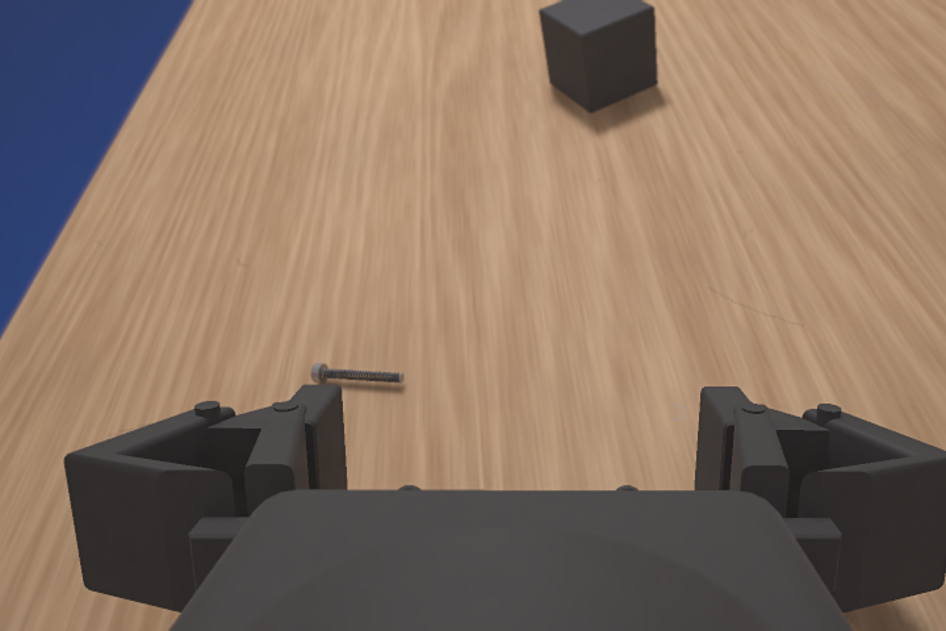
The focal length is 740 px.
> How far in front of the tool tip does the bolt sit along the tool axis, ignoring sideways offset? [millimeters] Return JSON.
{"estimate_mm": 49}
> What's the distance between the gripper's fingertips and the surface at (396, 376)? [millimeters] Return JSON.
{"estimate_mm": 57}
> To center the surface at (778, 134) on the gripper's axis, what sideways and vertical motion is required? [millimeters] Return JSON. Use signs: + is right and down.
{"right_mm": 92, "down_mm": -64}
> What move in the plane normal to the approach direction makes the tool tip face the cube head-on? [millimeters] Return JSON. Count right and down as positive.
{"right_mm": 28, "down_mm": -96}
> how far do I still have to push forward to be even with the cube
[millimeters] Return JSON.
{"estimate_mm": 143}
